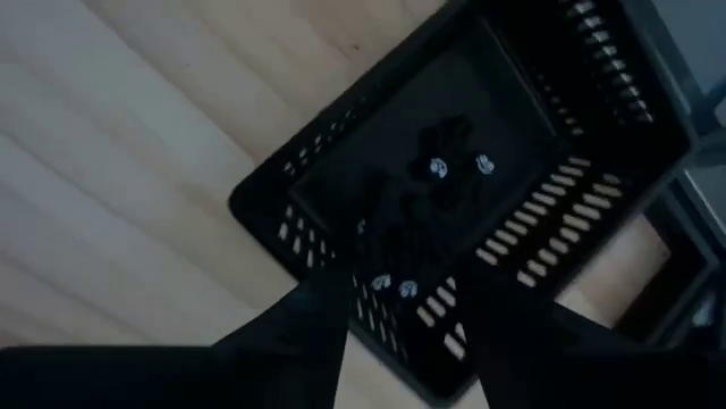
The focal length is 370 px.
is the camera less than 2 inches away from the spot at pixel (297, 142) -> No
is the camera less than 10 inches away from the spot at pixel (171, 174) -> Yes
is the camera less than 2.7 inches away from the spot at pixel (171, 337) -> No
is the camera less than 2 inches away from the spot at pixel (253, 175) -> No
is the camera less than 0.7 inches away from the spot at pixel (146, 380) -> No
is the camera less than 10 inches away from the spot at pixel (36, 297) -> Yes
